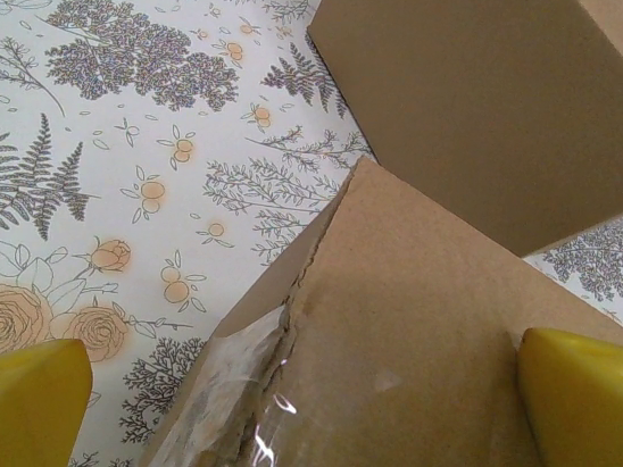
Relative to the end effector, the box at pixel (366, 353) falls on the right.
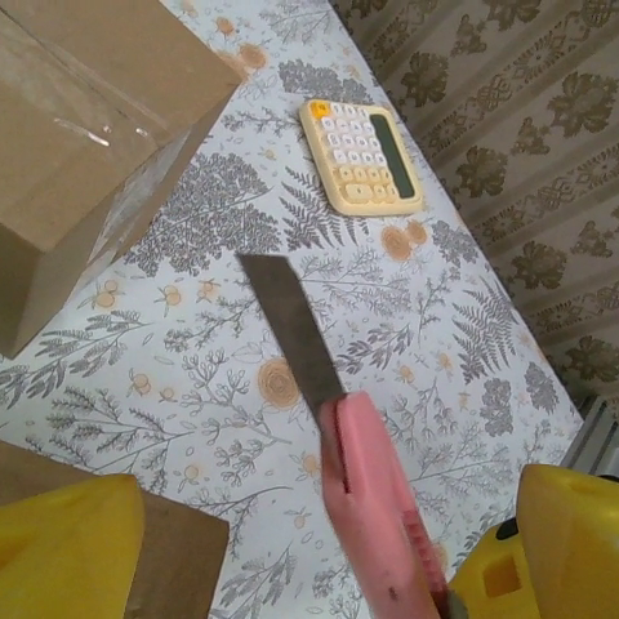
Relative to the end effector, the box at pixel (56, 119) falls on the left.
